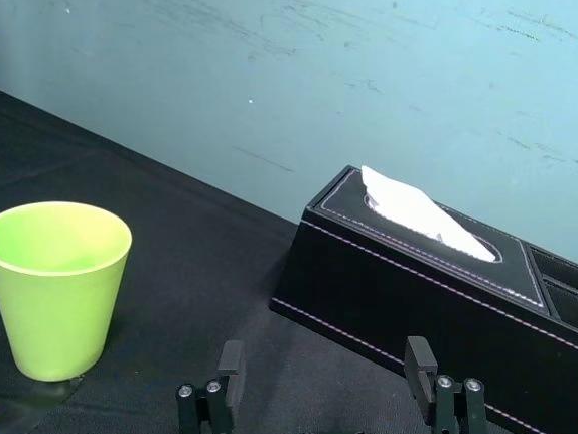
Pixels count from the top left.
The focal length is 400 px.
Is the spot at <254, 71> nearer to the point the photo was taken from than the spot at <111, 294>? nope
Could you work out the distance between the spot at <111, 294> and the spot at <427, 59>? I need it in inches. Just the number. 21.4
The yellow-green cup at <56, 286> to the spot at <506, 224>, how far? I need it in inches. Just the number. 24.8
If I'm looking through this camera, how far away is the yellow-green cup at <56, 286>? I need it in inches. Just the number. 6.8
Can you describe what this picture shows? A yellow-green cup and a black tissue box with light stitching and a white tissue sticking out sit in front of a light blue wall, with two dark gripper fingers at the bottom edge.
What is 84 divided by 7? 84 divided by 7 is 12.
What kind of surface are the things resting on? They rest on a flat surface that looks covered in black fabric.
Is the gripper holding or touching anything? No, the gripper's fingers are open and nothing is between them.
